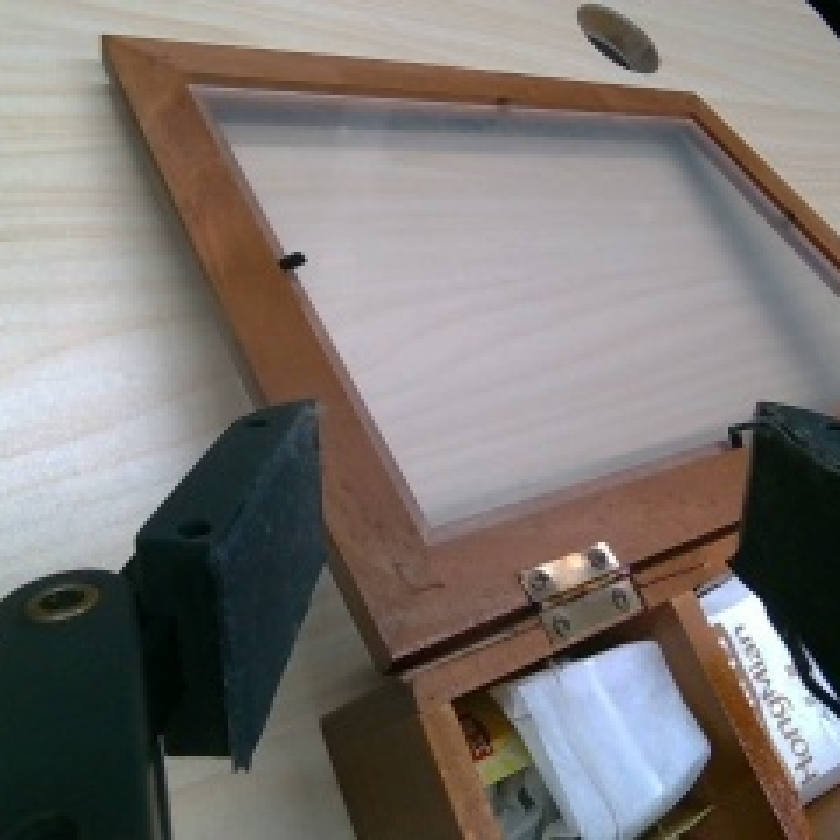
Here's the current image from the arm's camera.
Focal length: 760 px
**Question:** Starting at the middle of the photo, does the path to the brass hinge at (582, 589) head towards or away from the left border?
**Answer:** away from

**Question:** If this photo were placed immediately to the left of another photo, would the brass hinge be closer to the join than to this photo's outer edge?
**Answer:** yes

